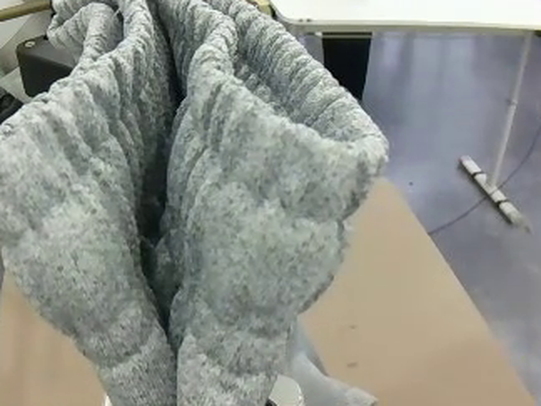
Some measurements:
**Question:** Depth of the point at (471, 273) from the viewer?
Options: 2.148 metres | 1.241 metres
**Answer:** 2.148 metres

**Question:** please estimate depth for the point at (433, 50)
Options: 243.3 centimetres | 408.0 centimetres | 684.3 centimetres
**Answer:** 408.0 centimetres

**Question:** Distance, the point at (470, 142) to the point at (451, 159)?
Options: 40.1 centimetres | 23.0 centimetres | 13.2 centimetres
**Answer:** 23.0 centimetres

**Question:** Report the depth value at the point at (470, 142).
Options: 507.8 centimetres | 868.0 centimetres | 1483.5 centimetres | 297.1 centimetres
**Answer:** 297.1 centimetres

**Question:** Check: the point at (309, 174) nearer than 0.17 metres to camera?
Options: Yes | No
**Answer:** Yes

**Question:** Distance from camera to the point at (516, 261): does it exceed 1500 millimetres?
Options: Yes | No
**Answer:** Yes

